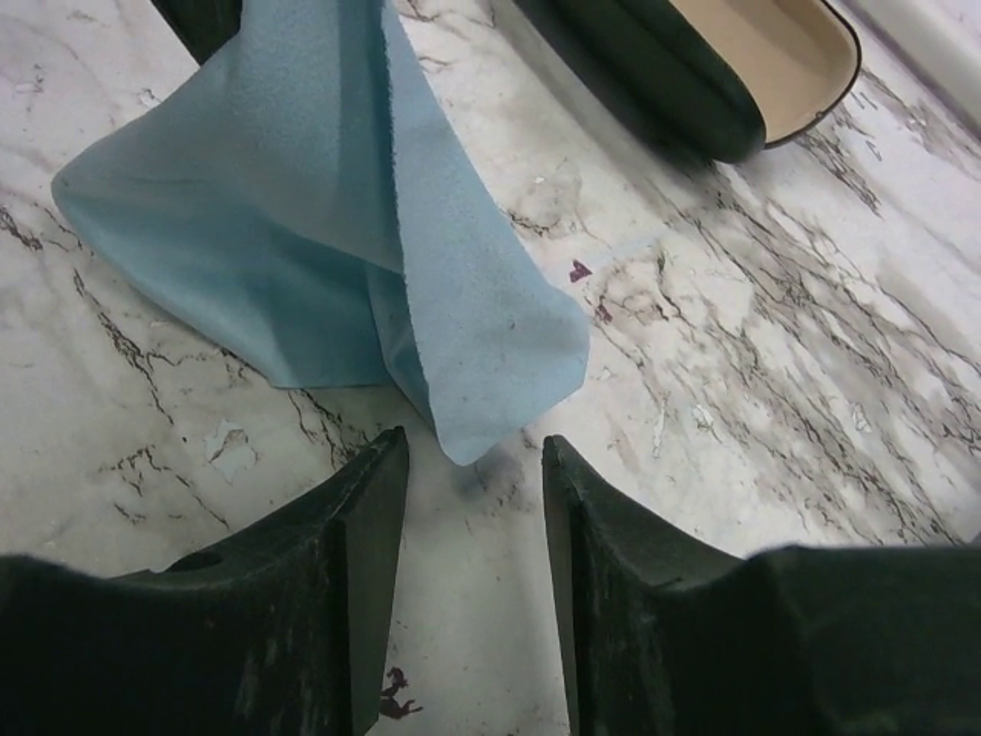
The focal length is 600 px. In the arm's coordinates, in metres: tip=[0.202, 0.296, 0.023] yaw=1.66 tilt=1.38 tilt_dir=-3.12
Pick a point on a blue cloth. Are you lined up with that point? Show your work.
Blue cloth: pixel (292, 230)
Where the gripper would land if lowered vertically: (471, 451)
Offset right in the image ~ -0.048 m
Offset up in the image ~ 0.025 m
Image right, in the arm's axes = (cos(yaw), sin(yaw)) = (cos(1.66), sin(1.66)) = (-0.089, 0.996)
Image up, in the arm's axes = (-sin(yaw), cos(yaw)) = (-0.996, -0.089)
Move = offset right * image right + offset up * image up = -0.048 * (-0.089, 0.996) + 0.025 * (-0.996, -0.089) = (-0.021, -0.050) m
Target = tip + move = (0.202, 0.296) + (-0.021, -0.050) = (0.181, 0.246) m
Length of the move = sqrt((-0.021)**2 + (-0.050)**2) = 0.054 m
Lined up (within 0.02 m)? 0.054 >= 0.02, so no
